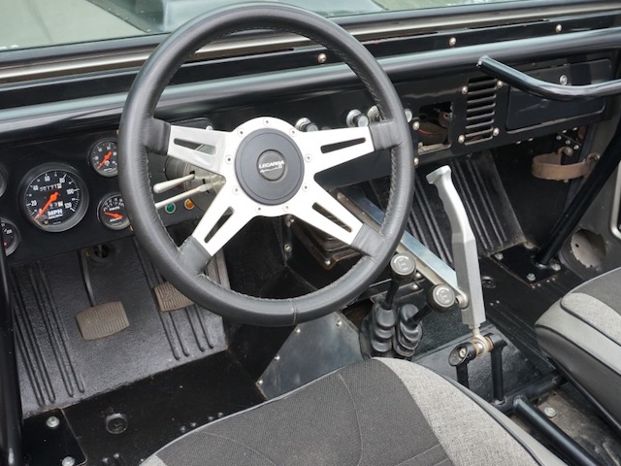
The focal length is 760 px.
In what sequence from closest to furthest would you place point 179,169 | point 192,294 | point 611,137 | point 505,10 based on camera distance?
point 192,294
point 179,169
point 505,10
point 611,137

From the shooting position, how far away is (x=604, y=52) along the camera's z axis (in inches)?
84.5

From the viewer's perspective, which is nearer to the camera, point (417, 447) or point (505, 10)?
point (417, 447)

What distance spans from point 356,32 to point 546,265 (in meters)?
1.23

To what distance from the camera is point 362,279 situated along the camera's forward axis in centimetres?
131

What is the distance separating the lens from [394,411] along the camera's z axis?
1.35m

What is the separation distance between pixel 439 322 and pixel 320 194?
1.07 metres

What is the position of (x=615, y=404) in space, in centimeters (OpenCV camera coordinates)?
(64, 36, 157)

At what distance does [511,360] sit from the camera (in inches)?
85.6

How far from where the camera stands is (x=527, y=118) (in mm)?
2113

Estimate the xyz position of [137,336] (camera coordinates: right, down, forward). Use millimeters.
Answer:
(-498, 297, 2202)

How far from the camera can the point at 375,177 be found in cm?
191

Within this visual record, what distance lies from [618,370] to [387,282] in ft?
2.73

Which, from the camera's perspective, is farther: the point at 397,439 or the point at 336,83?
the point at 336,83

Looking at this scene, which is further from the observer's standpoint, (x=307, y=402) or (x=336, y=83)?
(x=336, y=83)

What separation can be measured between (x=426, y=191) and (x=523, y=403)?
872 millimetres

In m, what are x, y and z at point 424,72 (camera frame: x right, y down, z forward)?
(0.27, -0.37, 1.77)

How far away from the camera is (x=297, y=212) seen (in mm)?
1289

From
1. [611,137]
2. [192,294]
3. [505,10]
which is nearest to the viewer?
[192,294]

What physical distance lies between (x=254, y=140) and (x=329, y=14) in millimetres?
642

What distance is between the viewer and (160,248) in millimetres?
1168

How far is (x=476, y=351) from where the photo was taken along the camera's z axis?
166cm

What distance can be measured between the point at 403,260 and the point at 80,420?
990 mm
